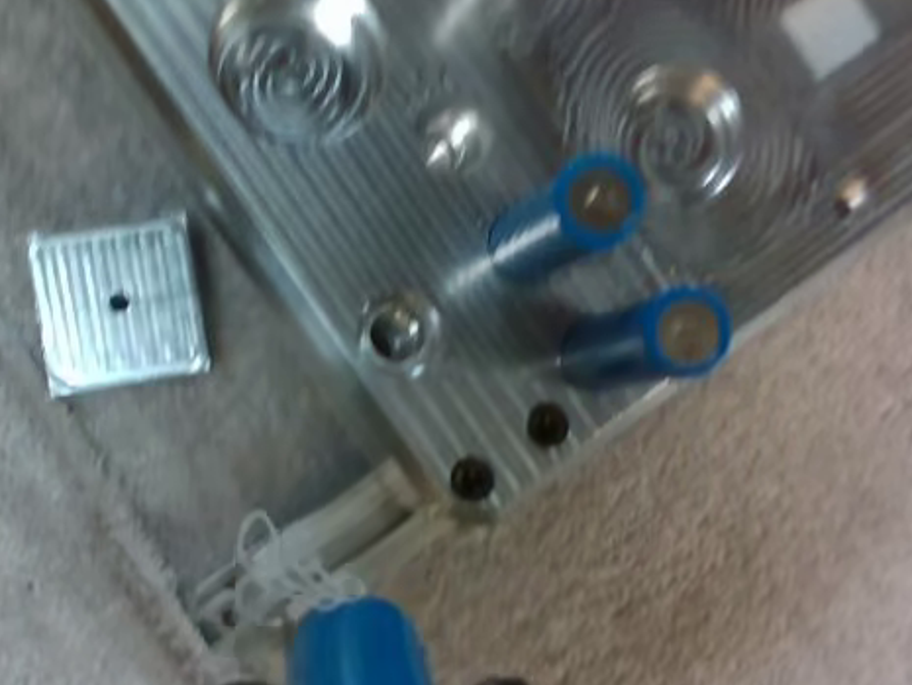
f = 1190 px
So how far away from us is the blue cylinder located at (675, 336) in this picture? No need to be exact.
9 inches.

